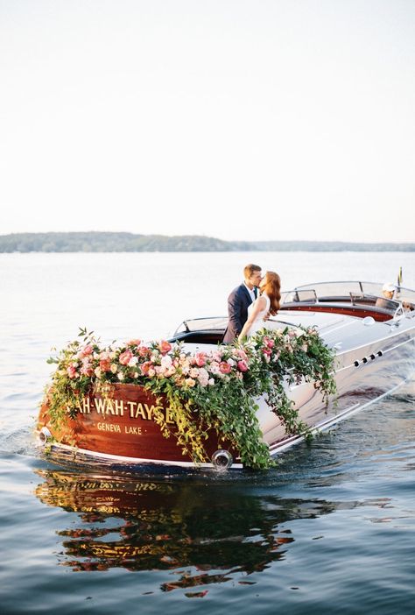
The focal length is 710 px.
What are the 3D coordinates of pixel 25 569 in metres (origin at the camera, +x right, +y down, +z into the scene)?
(-1.35, 1.94, 5.27)

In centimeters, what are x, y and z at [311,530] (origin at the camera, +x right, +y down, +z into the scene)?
(86, 184, 588)

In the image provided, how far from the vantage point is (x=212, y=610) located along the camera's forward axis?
462cm

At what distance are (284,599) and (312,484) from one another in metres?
2.34

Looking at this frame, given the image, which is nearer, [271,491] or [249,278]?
[271,491]

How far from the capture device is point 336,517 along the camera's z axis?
20.2 ft

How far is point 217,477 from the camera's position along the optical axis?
6.95 meters

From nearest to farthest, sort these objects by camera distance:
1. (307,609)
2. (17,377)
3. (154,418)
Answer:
1. (307,609)
2. (154,418)
3. (17,377)

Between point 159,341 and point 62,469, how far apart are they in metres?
1.70

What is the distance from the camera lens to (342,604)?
184 inches

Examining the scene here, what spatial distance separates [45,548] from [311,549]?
2.08 m

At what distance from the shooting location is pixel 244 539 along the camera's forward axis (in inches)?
223

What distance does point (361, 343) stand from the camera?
9562mm

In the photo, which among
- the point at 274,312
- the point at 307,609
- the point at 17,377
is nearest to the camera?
the point at 307,609

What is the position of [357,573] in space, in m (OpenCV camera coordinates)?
(1.08, 1.91, 5.10)

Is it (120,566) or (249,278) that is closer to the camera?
(120,566)

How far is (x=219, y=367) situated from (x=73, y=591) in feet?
8.17

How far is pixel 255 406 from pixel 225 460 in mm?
595

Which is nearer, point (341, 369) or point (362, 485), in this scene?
point (362, 485)

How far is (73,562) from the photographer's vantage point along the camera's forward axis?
532 cm

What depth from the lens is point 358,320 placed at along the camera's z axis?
10.7 m

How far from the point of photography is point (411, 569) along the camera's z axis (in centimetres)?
513

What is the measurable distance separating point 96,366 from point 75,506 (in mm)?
1303
